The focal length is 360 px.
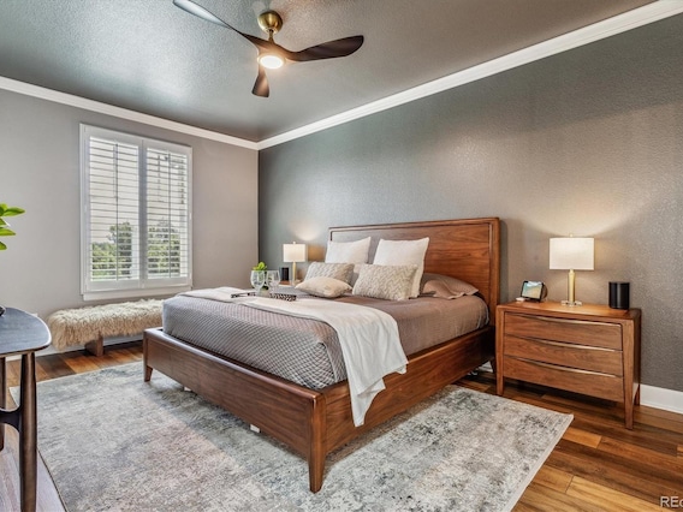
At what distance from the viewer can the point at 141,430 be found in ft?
7.40

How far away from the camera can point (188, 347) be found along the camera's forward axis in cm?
255

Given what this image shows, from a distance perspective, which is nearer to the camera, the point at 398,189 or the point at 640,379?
the point at 640,379

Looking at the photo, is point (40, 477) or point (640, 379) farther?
point (640, 379)

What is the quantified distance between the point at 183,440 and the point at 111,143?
377 centimetres

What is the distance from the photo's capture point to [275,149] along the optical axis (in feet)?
18.4

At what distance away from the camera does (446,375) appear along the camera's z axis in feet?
8.66

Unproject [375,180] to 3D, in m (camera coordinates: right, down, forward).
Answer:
(0.41, -0.89, 4.29)

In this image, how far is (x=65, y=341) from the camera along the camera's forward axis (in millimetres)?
3651

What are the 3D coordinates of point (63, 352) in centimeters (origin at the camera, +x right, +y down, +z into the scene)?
(-300, 105, 404)

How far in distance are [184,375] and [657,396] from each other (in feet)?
10.9

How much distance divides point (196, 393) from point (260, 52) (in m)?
2.49

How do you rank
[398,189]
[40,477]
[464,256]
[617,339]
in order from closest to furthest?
1. [40,477]
2. [617,339]
3. [464,256]
4. [398,189]

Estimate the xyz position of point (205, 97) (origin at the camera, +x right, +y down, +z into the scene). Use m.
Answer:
(-1.52, -1.76, 4.11)

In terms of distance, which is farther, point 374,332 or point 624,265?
point 624,265

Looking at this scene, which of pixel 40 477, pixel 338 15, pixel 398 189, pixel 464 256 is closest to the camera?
pixel 40 477

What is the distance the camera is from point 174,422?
7.74ft

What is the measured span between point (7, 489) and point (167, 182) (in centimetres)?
386

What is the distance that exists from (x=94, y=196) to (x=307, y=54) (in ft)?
10.5

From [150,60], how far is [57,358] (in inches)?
122

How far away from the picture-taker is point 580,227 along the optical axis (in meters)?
2.82

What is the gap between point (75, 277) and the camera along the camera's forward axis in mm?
4183

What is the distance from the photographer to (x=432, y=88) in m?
3.70
